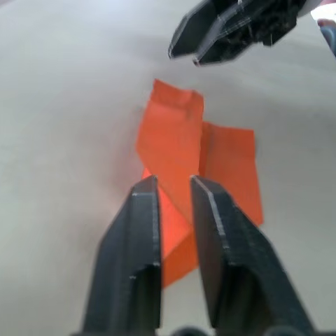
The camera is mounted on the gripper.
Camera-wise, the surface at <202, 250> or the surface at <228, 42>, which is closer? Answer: surface at <202, 250>
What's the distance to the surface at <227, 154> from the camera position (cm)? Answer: 20.0
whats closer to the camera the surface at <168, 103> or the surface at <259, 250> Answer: surface at <259, 250>
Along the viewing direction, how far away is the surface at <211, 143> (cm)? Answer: 20.4
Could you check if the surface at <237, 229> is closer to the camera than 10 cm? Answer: yes
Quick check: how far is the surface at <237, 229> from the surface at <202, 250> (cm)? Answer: 1.5
